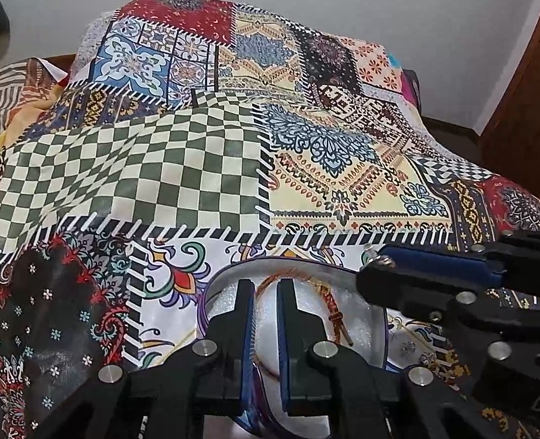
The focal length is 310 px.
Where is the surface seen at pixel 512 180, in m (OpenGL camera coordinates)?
(1.569, 0.242, -1.519)

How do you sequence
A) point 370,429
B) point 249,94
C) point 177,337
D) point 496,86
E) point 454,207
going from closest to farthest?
point 370,429
point 177,337
point 454,207
point 249,94
point 496,86

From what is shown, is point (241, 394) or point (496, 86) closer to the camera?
point (241, 394)

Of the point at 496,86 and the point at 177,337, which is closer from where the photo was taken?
the point at 177,337

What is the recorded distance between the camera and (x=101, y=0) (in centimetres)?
91.0

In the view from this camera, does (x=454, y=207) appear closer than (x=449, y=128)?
Yes

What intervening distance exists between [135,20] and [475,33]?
186.6 cm

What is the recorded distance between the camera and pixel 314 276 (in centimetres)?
17.0

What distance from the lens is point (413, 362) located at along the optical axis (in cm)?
17.1

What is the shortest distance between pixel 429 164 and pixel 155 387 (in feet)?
1.211

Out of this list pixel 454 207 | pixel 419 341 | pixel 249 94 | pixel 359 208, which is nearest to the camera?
pixel 419 341

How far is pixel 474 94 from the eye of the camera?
64.49 inches

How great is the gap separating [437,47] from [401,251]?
1815mm

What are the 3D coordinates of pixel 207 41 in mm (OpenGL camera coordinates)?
(-119, 336, -504)

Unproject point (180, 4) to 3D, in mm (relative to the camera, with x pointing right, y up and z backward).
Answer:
(-184, 440, -498)

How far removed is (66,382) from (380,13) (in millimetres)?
1668

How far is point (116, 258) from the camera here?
0.170 metres

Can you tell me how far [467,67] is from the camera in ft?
4.827

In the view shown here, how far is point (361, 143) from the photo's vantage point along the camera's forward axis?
0.282 meters

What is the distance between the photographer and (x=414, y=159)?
319mm

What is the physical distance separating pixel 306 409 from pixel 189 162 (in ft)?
0.581

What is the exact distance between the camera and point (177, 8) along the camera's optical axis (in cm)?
48.6

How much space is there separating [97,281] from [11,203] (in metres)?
0.126
